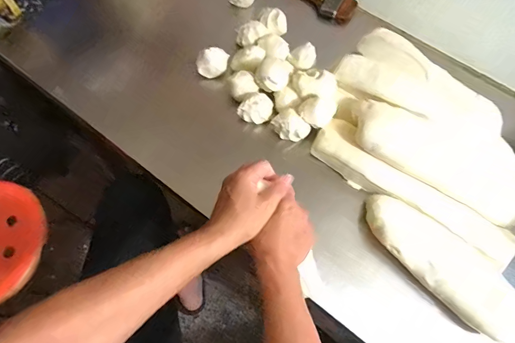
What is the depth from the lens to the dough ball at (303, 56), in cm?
67.0
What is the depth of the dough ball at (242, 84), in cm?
64.1
